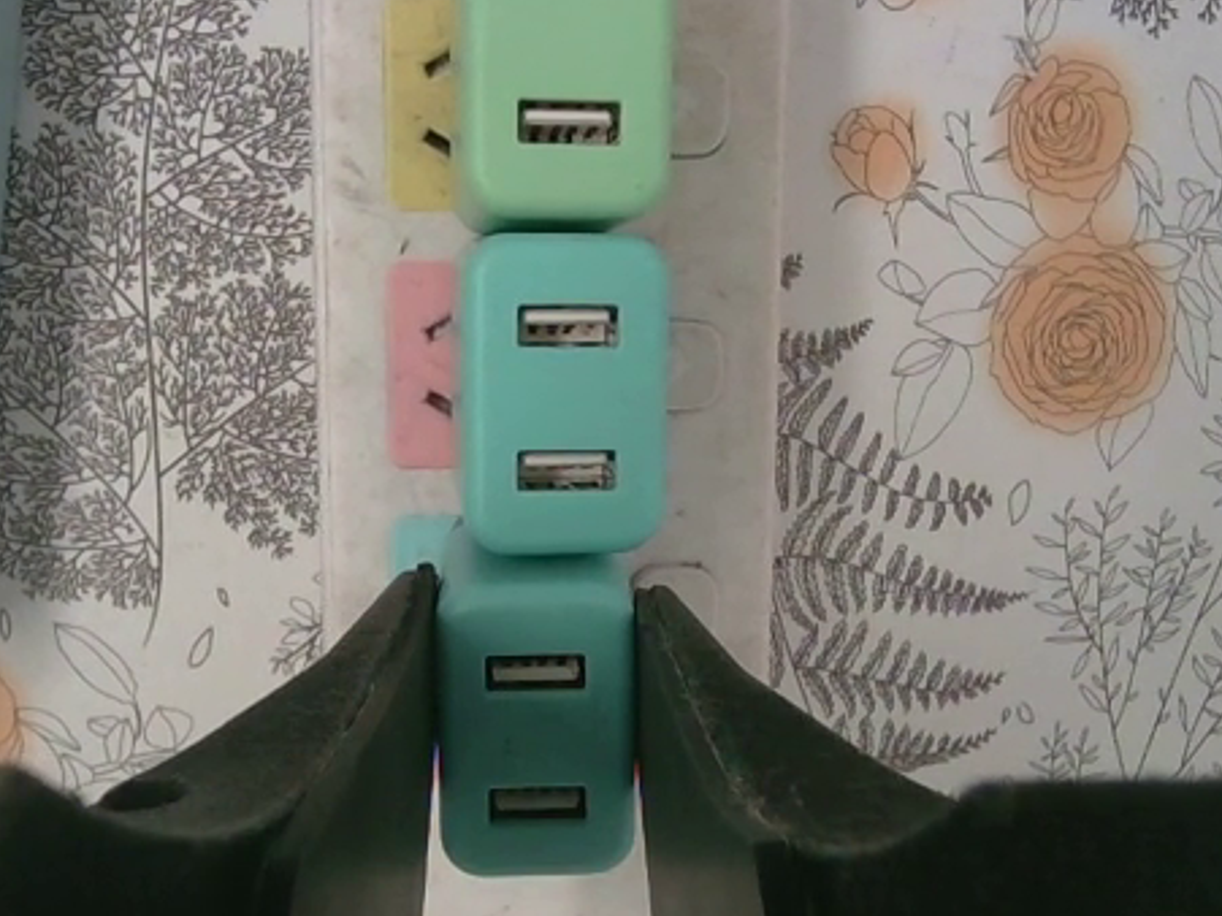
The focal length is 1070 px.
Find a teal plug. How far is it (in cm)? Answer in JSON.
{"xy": [537, 703], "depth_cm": 13.5}
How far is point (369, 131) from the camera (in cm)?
17.0
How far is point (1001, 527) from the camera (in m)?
0.222
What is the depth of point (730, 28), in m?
0.173
